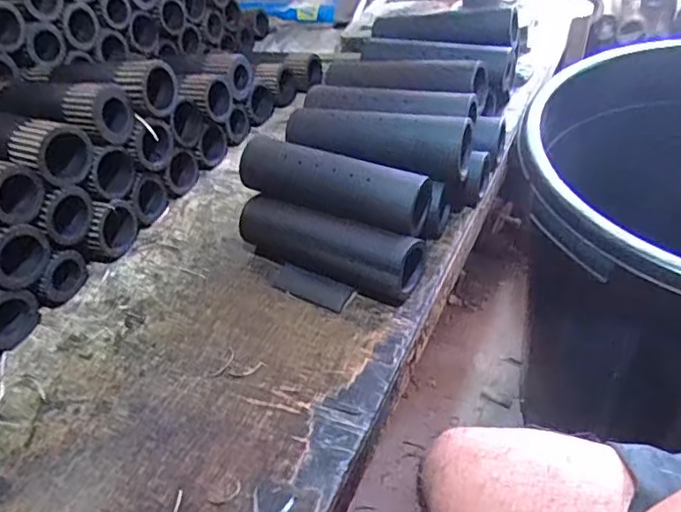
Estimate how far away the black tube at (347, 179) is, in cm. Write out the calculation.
Opposite edges: (239, 162), (428, 210)
Actual size ≈ 18.1 cm
Size in pixels = √((428 - 239)² + (210 - 162)²) = 195 px
Focal length ≈ 580 px
Depth = focal length · actual size / size in pixels = 580 · 18.1 / 195 = 53.8 cm
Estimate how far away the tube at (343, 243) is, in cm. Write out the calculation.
Opposite edges: (238, 225), (422, 274)
Actual size ≈ 17.8 cm
Size in pixels = √((422 - 238)² + (274 - 225)²) = 190 px
Depth = focal length · actual size / size in pixels = 580 · 17.8 / 190 = 54.3 cm
